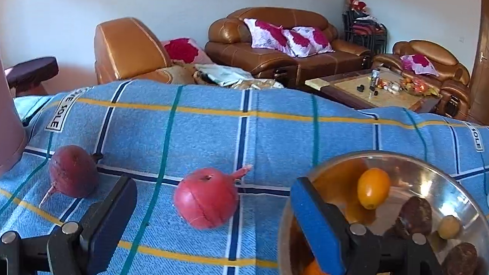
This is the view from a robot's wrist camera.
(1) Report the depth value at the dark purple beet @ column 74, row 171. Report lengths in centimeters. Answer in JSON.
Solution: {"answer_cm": 18.5}
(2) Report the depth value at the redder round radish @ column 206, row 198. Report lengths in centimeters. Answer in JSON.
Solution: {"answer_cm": 16.3}
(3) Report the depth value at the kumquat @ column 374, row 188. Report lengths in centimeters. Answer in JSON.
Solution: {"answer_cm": 17.9}
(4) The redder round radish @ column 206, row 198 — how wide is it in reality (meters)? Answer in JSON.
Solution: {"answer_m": 0.049}
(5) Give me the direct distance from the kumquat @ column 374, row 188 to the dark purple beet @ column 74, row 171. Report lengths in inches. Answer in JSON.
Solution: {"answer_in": 11.0}
